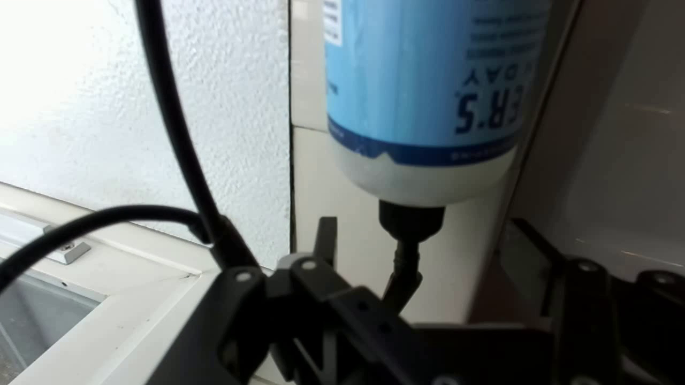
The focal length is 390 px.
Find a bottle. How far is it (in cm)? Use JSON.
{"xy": [431, 59], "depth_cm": 8.8}
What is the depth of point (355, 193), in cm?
20.7
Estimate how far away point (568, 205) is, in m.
0.27
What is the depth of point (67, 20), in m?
0.21
